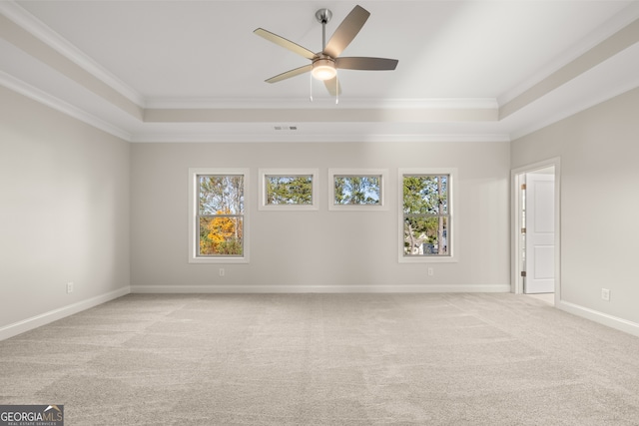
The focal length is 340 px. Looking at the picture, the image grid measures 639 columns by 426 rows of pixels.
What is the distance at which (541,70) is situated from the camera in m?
3.81

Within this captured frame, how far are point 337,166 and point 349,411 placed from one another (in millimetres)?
4022

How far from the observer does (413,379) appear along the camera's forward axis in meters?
2.44

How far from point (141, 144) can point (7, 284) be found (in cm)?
285

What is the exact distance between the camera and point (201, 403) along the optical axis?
2121 mm

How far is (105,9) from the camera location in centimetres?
275

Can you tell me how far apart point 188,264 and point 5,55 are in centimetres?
345

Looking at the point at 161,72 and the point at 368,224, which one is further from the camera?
the point at 368,224

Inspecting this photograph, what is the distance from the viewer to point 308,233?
5535mm

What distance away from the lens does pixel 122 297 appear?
5.14m

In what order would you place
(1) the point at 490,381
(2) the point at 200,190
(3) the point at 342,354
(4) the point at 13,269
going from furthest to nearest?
(2) the point at 200,190, (4) the point at 13,269, (3) the point at 342,354, (1) the point at 490,381

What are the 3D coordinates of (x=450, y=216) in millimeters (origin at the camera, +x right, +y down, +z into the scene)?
(2161, 66, 5574)

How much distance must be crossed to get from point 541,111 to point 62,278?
6374mm

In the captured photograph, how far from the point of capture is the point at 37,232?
3.73 m

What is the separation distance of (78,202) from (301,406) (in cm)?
401

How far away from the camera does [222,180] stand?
5738 mm

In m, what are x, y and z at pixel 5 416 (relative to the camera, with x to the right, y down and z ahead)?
(-1.84, 1.19, 1.98)

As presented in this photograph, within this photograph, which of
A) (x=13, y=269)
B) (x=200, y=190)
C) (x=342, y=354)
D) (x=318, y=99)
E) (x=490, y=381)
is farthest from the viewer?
(x=200, y=190)

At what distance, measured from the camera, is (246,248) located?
550 cm

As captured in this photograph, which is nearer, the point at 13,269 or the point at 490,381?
the point at 490,381

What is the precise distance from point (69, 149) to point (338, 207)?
3734 mm

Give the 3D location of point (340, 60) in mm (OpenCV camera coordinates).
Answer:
(175, -1247, 2764)

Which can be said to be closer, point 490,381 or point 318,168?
point 490,381
